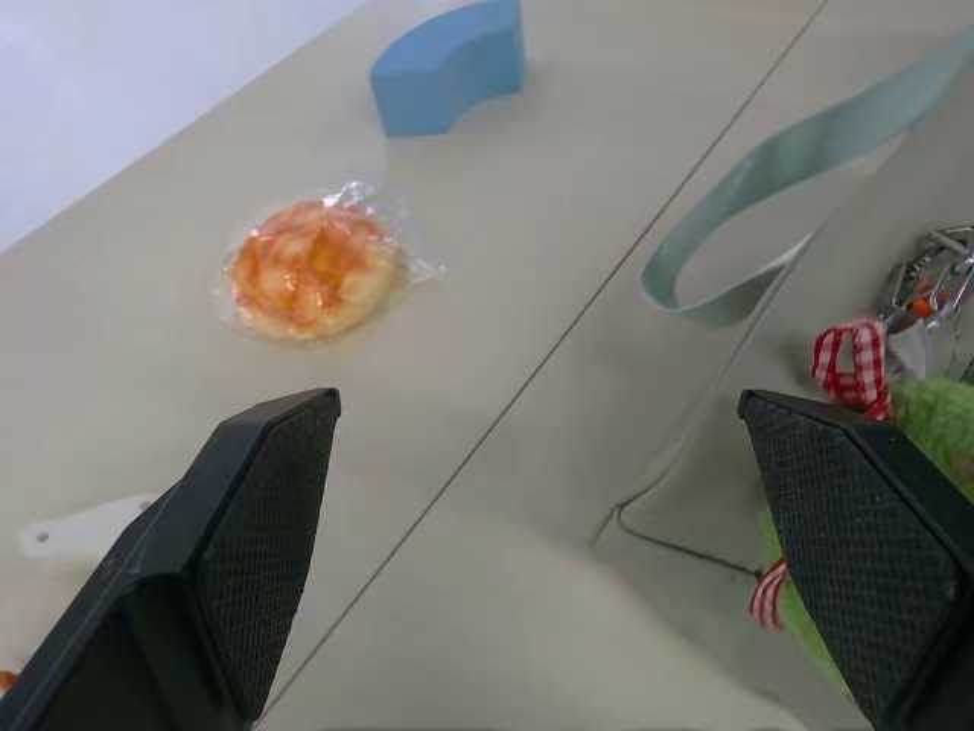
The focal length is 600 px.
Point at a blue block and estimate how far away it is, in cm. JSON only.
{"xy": [461, 60], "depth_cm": 42.3}
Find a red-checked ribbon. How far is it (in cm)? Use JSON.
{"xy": [860, 389], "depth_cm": 10.3}
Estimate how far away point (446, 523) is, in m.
0.261
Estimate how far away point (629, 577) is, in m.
0.234
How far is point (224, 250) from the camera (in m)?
0.390
